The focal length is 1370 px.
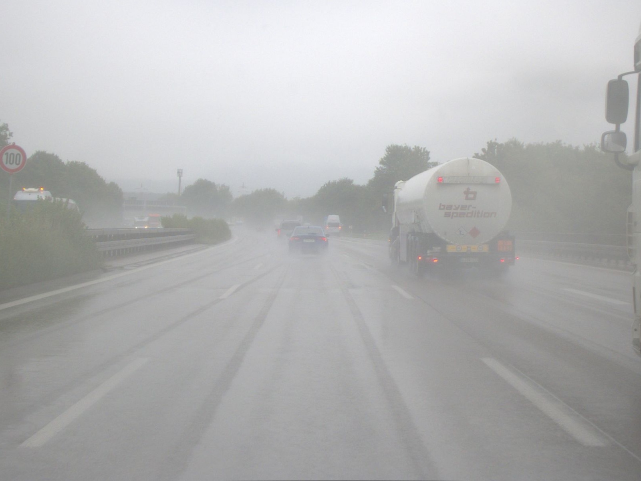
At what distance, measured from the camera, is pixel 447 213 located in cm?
3591

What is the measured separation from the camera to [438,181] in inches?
1414

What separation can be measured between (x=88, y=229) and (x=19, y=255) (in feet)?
34.8

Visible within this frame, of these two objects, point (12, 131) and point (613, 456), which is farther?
point (12, 131)

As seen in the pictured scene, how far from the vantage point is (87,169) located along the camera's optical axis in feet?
119

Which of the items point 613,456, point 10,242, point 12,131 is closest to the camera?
point 613,456

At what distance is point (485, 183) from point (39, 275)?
38.7 ft

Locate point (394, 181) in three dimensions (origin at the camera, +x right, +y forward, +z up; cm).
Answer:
(193, 3600, 154)

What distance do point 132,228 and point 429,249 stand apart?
309 inches

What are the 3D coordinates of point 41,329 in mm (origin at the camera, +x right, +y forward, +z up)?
(-7308, 36083, -2322)

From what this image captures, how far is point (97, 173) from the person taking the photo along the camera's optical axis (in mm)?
36287

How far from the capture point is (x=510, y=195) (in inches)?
1410

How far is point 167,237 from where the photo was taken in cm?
3652

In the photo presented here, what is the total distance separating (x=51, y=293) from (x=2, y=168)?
11.3 feet

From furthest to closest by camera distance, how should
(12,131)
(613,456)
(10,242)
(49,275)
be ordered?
(12,131), (49,275), (10,242), (613,456)

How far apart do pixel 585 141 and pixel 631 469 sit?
27838 mm

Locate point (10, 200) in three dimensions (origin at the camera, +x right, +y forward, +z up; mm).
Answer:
(-8089, 35893, 1048)

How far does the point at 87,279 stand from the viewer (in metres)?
36.2

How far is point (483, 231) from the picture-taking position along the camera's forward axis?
118 feet

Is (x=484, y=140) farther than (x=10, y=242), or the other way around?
(x=484, y=140)

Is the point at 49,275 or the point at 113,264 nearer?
the point at 49,275

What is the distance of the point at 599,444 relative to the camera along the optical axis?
9595mm

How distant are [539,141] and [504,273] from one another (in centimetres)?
354
